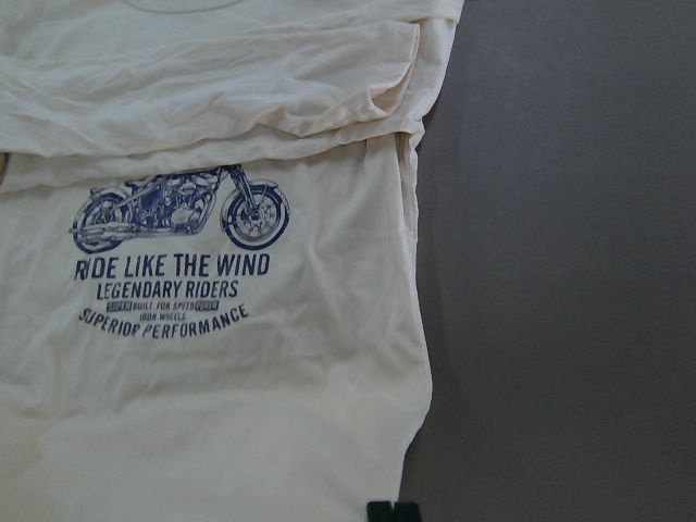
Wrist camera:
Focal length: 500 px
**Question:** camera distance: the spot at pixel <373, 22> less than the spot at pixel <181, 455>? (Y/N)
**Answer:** N.

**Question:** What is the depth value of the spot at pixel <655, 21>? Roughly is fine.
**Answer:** 37 cm.

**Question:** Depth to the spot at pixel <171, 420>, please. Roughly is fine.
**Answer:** 34 cm.

